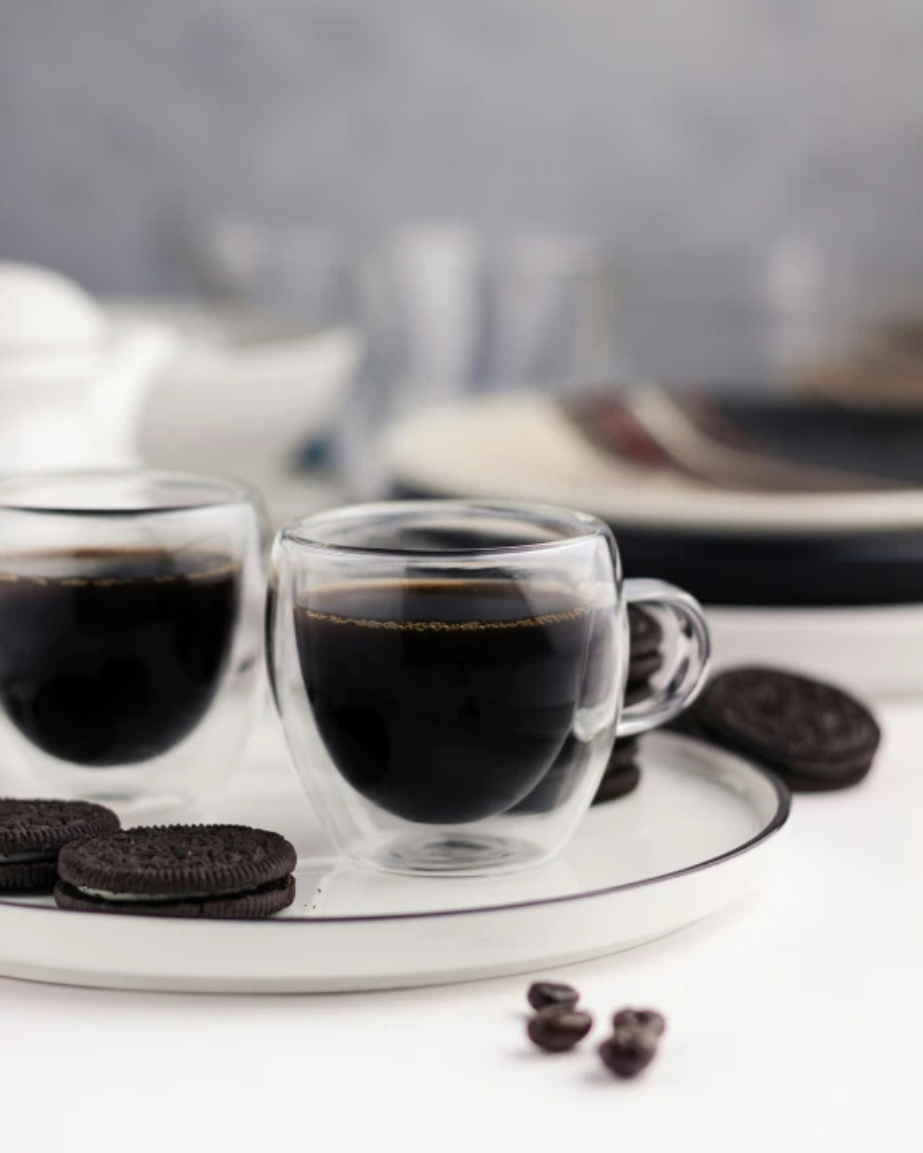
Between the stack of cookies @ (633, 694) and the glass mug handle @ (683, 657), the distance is 2.2 centimeters.
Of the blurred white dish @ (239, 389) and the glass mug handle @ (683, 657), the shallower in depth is the glass mug handle.
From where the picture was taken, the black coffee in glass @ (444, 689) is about 50.4 centimeters away.
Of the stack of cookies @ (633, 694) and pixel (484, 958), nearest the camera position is pixel (484, 958).
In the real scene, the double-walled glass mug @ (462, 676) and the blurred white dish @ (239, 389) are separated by 35.7 centimeters, point to point.
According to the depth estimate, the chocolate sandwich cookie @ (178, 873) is 47.4 centimeters from the camera.
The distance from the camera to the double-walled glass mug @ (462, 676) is 50.4 centimeters.
